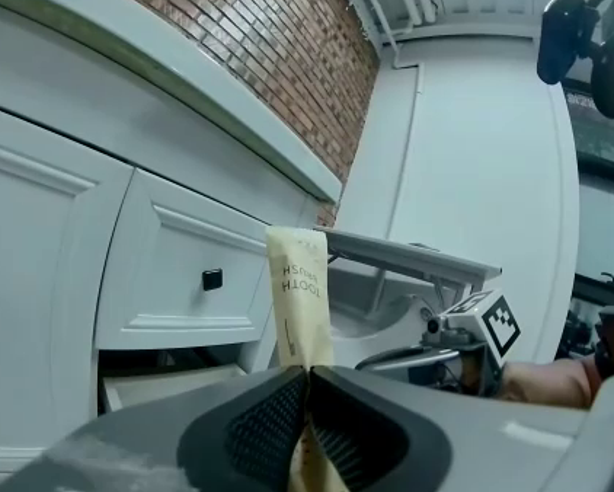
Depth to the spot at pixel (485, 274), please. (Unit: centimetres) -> about 50.1 cm
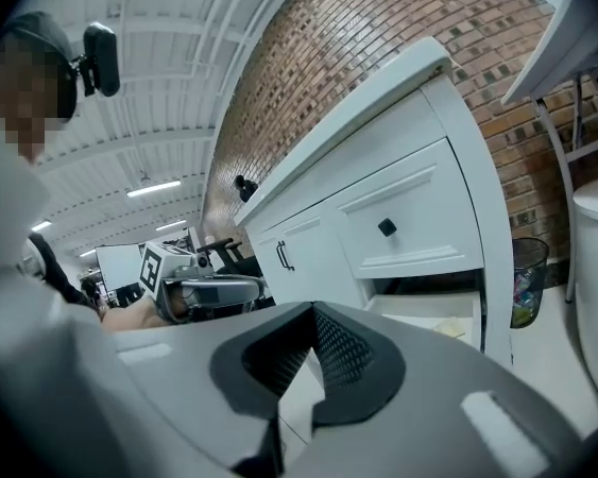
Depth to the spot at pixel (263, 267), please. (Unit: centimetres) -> about 87.2 cm
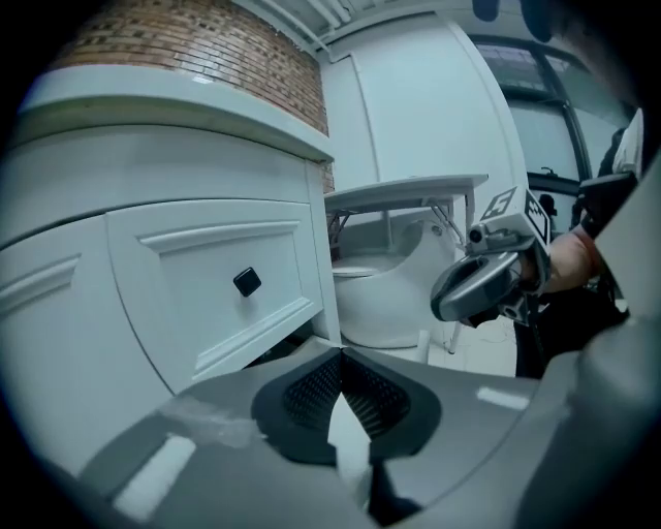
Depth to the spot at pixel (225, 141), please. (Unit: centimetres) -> about 14.3 cm
